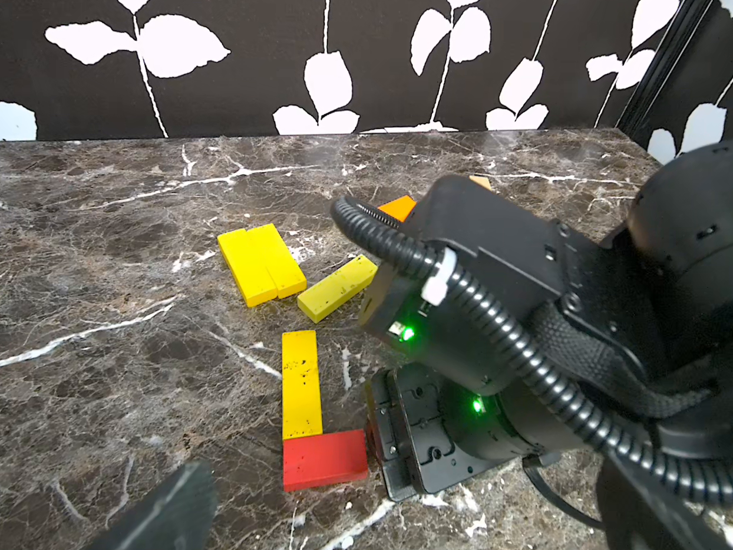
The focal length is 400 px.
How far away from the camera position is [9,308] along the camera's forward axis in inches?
14.70

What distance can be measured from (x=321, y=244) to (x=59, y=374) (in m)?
0.25

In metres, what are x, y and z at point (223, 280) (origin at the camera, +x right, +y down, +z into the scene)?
(-0.143, 0.004, 0.418)

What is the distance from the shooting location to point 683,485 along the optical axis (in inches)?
4.17

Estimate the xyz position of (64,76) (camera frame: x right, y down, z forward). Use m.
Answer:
(-0.380, -0.237, 0.523)

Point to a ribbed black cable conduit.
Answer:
[517, 336]

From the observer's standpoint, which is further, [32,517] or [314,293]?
[314,293]

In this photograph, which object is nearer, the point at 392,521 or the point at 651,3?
the point at 392,521

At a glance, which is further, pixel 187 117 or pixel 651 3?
pixel 651 3

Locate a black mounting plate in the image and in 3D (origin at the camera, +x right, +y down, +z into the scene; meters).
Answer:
(407, 440), at (0.024, 0.085, 0.225)

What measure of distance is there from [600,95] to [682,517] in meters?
0.90

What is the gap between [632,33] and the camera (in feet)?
2.24

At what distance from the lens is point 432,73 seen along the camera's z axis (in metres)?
0.65

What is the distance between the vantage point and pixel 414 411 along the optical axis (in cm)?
22.6

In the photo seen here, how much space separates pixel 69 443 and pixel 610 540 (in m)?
0.35

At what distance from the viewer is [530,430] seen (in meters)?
0.17

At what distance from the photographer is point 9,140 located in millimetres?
555

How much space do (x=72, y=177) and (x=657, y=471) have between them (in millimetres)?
597

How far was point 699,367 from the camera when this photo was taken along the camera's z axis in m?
0.11
